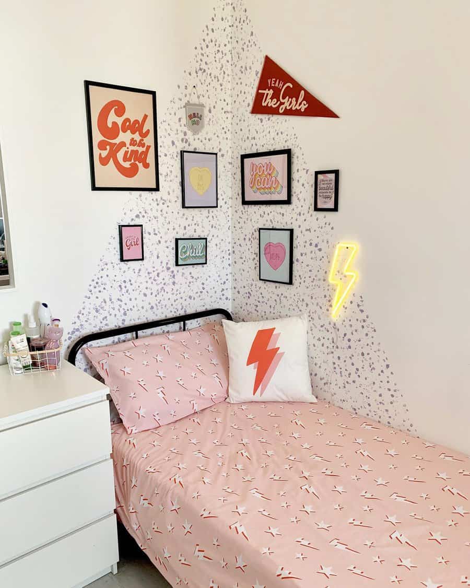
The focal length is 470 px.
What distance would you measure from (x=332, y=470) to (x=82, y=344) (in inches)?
49.9

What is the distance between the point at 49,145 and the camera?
209 cm

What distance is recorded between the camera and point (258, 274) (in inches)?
107

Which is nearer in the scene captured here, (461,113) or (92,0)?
(461,113)

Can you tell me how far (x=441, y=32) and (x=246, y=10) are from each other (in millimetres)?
1158

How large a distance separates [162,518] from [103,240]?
4.22ft

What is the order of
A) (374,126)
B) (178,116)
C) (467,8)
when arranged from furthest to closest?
(178,116), (374,126), (467,8)

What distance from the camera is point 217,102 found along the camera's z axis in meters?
2.67

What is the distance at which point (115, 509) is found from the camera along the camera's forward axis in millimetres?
2078

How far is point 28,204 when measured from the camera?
2057 mm

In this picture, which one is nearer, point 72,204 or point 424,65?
point 424,65

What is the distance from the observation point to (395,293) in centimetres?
208

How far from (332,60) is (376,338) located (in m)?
1.29

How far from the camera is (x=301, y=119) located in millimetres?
2359

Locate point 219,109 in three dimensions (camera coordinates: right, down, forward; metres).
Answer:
(-0.09, -1.04, 2.69)

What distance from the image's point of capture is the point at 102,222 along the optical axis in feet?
7.55

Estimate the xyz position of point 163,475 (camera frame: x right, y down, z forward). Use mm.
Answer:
(-274, 700, 1820)

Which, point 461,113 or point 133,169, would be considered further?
point 133,169

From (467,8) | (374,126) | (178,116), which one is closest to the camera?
(467,8)

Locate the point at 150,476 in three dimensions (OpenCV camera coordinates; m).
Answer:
(-0.33, 0.71, 1.85)

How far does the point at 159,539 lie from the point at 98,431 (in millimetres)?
465

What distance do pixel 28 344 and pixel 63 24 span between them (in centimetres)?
140

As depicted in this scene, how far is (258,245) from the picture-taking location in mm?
2697
